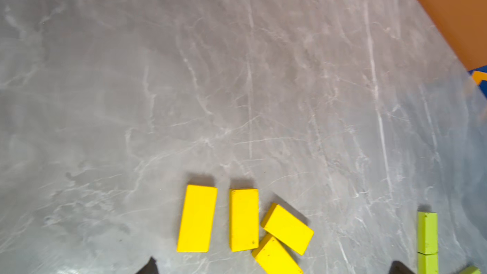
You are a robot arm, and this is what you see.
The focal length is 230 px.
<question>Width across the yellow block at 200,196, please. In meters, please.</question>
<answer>0.029 meters.</answer>
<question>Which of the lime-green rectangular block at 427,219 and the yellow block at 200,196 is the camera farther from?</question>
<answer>The lime-green rectangular block.</answer>
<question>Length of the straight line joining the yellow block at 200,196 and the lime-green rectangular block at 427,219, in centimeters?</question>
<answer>35.5 centimeters.</answer>
